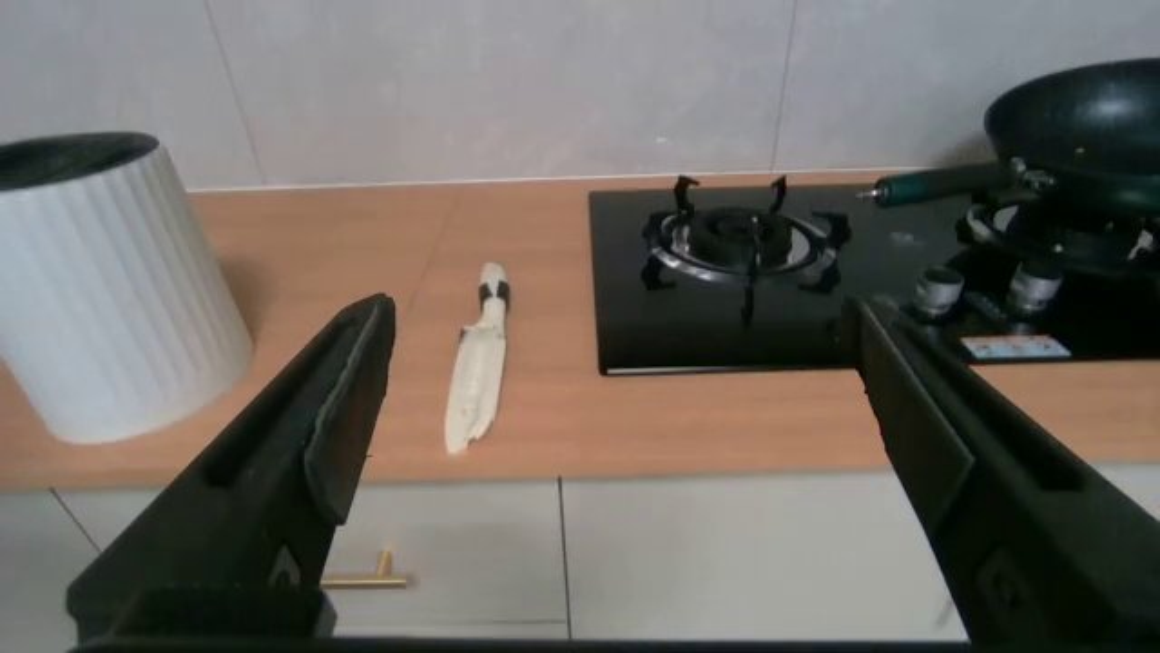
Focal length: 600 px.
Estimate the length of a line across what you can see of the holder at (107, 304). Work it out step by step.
Physical size ≈ 23.4 cm
Endpoints: (34, 141), (162, 427)
Size in the image = √((162 - 34)² + (427 - 141)²) = 313 px
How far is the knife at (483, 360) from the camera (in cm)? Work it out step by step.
Physical size ≈ 4.0 cm
Endpoints: (456, 356), (503, 364)
Size in the image = √((503 - 456)² + (364 - 356)²) = 48 px
Distance = focal length × physical size / size in the image = 600 × 4.0 / 48 = 50.0 cm
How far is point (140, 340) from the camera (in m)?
0.430
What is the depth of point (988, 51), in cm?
84.6
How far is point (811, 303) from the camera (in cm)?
58.5
